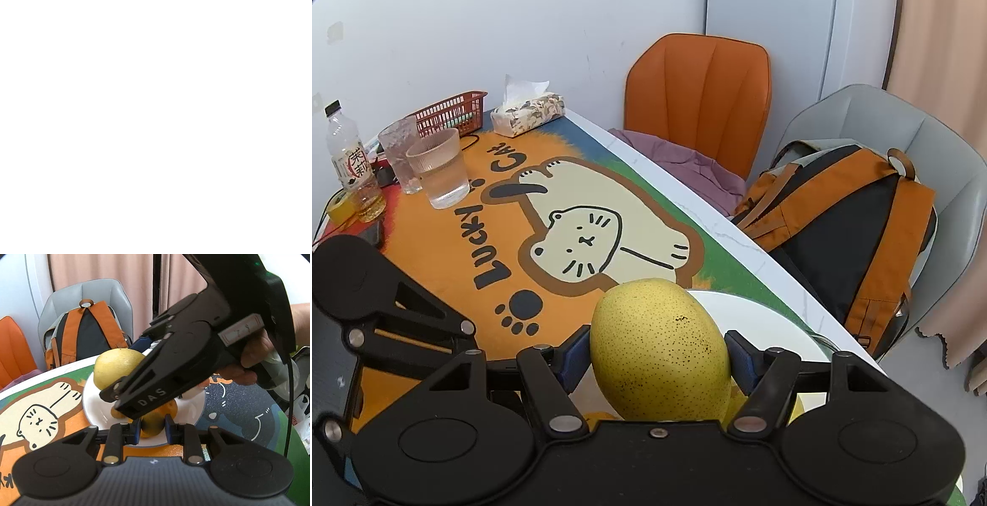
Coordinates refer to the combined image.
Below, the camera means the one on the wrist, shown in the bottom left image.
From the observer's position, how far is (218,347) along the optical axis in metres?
0.078

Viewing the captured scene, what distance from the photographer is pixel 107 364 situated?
152 millimetres

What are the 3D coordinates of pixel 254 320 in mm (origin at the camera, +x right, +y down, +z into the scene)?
(61, -38, 65)

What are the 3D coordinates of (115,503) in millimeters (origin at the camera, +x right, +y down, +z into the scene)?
(-12, 39, 33)

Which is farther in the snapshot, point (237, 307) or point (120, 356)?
point (120, 356)

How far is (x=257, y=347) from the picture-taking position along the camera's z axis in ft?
0.292

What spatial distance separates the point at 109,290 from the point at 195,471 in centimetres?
71.7

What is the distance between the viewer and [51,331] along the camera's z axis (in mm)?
499

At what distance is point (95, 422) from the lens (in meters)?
0.193

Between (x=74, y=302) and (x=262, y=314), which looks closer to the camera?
(x=262, y=314)

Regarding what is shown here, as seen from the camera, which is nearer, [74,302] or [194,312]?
[194,312]

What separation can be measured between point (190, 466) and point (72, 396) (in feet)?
0.934

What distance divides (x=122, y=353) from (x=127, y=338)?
0.474 meters

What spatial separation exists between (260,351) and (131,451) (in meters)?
0.210

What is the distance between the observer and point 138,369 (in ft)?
0.377

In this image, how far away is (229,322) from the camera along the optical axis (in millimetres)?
71

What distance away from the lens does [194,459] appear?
6.1 cm

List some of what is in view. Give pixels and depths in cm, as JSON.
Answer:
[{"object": "small round brown fruit", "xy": [153, 424], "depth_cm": 13.9}, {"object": "yellow pear", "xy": [114, 370], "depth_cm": 15.1}, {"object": "white plate", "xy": [95, 407], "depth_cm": 22.0}]
